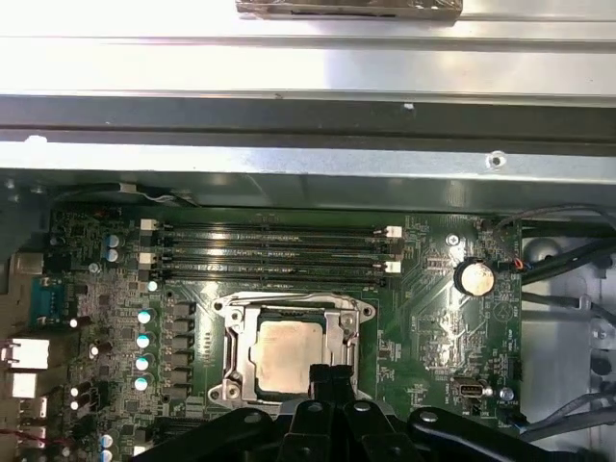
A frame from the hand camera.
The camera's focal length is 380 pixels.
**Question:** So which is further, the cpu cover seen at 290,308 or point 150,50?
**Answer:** point 150,50

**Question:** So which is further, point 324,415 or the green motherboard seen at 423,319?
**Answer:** the green motherboard seen at 423,319

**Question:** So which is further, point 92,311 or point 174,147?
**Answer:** point 92,311

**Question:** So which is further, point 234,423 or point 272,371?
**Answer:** point 272,371

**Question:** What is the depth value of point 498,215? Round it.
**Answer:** 23 cm

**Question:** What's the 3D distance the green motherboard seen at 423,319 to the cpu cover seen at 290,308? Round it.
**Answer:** 8 cm

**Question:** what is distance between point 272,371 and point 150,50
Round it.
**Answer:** 24 cm

